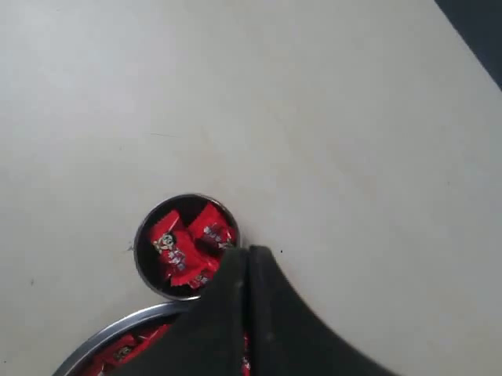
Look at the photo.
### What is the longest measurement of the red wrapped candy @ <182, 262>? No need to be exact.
~0.04 metres

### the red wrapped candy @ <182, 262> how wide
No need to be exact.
~0.02 metres

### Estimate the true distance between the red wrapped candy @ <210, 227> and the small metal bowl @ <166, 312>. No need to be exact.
~0.07 metres

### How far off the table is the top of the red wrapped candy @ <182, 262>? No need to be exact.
~0.08 metres

